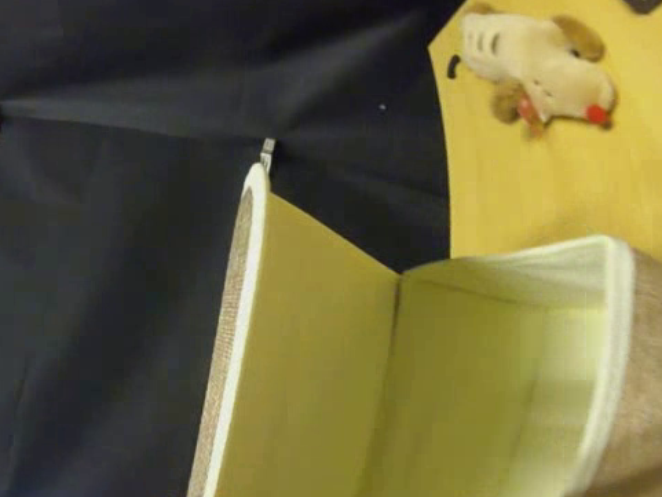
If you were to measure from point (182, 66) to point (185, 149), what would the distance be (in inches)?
8.85

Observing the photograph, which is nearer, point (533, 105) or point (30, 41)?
point (533, 105)

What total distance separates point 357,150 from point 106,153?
0.579 metres

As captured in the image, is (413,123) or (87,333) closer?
(87,333)

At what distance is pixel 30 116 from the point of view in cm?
96.4

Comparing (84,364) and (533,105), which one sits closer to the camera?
(533,105)

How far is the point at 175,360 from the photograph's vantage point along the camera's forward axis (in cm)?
83.7

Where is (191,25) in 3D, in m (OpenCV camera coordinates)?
(-0.224, -0.507, 0.750)

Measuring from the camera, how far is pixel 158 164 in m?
0.965

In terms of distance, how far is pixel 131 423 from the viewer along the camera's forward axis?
30.66 inches

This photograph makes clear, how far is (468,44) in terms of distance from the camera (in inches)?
19.77

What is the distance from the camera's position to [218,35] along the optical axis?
78.2 centimetres

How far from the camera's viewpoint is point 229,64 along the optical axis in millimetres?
865

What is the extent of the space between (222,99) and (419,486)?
946mm

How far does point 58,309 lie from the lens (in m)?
0.830

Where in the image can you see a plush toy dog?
[538,68]

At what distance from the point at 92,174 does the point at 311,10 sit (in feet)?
2.119

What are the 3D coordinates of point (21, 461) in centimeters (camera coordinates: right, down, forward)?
(-65.1, 52.4, 70.0)
